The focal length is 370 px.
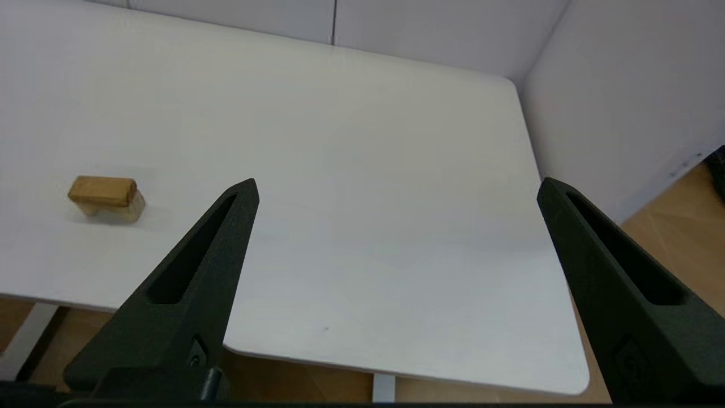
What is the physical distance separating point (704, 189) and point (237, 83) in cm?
200.9

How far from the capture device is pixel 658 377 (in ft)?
0.238

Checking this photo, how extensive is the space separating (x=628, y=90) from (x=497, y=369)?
360mm

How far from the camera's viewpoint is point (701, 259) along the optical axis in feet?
4.552

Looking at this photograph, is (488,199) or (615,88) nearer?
(615,88)

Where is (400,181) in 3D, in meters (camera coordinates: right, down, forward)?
(0.055, -0.035, 0.543)

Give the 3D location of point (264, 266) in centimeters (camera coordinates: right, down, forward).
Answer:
(-11.8, 7.3, 43.4)

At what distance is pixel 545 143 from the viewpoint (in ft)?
2.001

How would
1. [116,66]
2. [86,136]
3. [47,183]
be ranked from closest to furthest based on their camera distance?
[47,183] < [86,136] < [116,66]

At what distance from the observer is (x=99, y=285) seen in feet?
1.297

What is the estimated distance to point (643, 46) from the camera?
424 millimetres

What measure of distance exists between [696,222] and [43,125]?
2088mm

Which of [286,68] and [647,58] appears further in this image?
[286,68]

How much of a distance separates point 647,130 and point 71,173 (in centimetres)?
70.4

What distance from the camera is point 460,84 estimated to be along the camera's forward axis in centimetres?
71.9

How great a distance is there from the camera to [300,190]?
51.1cm

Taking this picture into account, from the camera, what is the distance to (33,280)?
0.391 metres

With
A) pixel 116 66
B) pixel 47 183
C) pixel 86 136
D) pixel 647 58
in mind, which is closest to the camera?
pixel 647 58

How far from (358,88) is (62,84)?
480mm

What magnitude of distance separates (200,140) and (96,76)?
0.785 feet

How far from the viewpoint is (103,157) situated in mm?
503

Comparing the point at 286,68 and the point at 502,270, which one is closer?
the point at 502,270

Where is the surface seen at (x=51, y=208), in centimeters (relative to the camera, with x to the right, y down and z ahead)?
(-38.3, 0.5, 44.6)
